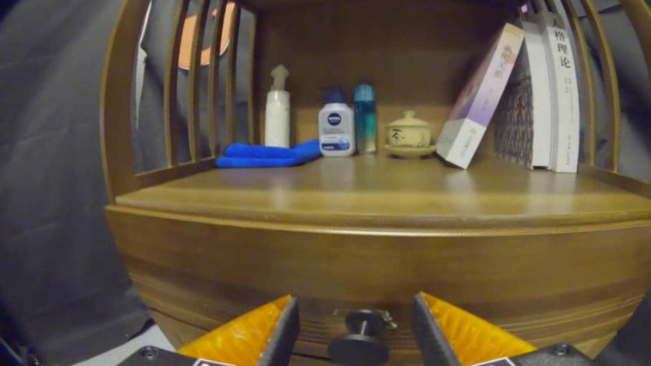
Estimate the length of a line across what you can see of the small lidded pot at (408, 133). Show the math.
Real span ≈ 7.3 cm
Opposite edges: (386, 134), (432, 134)
Span in the image = 432 - 386 = 46 px
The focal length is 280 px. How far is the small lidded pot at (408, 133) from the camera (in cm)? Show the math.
Distance = focal length · real span / span in the image = 280 · 7.3 / 46 = 44.4 cm
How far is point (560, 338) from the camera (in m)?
0.154
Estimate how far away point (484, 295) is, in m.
0.150
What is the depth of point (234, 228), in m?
0.165
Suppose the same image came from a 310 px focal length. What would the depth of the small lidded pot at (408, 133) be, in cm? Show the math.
Distance = focal length · real span / span in the image = 310 · 7.3 / 46 = 49.2 cm
